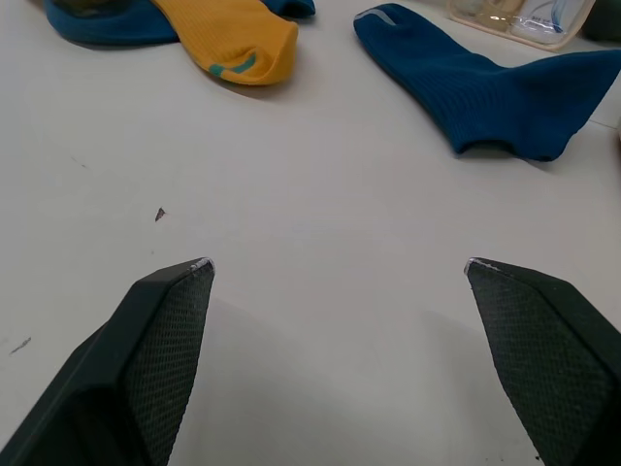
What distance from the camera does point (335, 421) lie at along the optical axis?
0.341 feet

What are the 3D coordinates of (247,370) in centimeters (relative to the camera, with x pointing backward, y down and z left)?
(-10.8, 4.0, 1.8)

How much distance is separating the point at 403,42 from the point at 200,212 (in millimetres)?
218

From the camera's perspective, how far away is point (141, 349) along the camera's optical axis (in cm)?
6.1

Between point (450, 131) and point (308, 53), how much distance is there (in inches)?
4.54

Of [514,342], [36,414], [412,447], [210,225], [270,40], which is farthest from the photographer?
[270,40]

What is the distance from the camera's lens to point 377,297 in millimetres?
132

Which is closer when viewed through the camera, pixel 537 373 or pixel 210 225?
pixel 537 373

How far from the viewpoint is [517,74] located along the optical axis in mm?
203

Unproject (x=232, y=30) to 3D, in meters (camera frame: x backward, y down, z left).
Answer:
(-0.252, -0.134, 0.052)

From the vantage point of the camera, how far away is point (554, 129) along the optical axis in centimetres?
20.1

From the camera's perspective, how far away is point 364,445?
0.101m

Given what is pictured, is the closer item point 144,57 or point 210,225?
point 210,225

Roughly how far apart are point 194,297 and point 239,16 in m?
0.248

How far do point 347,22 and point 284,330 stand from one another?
284 mm

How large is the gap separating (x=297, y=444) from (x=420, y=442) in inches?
1.31

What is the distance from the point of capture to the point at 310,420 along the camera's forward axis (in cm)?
10.3

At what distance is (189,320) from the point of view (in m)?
0.084

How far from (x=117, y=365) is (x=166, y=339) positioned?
0.013 metres

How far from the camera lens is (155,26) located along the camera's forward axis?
0.251 meters

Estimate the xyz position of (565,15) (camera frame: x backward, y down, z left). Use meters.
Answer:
(-0.322, -0.185, -0.219)

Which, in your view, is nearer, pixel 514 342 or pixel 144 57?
pixel 514 342

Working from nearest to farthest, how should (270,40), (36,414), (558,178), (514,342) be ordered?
(36,414), (514,342), (558,178), (270,40)
